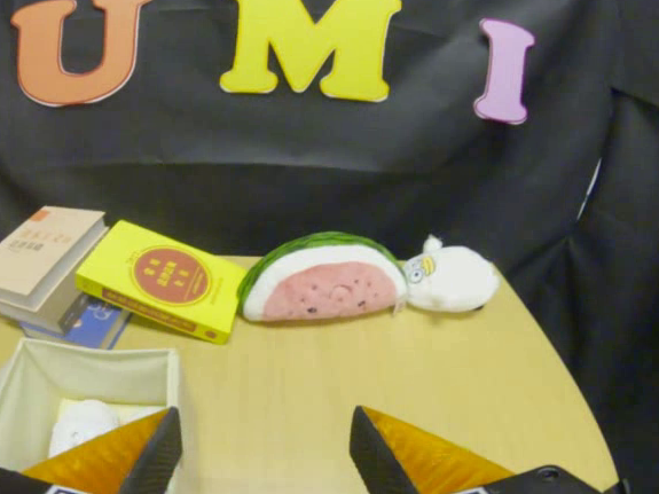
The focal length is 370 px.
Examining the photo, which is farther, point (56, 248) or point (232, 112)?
point (232, 112)

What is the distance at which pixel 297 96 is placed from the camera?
0.68m

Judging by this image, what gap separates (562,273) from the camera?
1.04 m

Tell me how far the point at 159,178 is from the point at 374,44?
0.55 meters

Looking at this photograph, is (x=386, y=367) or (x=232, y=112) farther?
(x=232, y=112)

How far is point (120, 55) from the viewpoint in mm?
545

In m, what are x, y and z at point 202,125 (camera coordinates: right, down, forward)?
(-0.246, -0.282, 0.670)

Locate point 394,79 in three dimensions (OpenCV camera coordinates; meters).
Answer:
(0.147, -0.398, 0.689)

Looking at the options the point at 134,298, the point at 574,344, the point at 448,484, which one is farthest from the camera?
the point at 574,344

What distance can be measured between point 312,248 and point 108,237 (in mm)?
356

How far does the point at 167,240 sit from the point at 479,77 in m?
0.78

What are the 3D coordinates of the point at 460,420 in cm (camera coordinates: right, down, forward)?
(20.6, 29.2, 47.3)

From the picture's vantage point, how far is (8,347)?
438 millimetres

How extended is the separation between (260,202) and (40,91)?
1.915 ft

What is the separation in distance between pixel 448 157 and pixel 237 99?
0.49 meters

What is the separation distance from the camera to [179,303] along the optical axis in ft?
1.75

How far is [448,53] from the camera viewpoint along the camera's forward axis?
668 millimetres

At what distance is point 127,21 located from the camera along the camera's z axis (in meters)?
0.51

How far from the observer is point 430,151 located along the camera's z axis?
79.4 cm

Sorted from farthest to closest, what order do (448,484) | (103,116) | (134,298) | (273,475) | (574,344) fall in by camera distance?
1. (574,344)
2. (103,116)
3. (134,298)
4. (273,475)
5. (448,484)

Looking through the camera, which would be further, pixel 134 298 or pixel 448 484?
pixel 134 298

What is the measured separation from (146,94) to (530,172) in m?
0.94

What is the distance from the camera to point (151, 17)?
20.34 inches
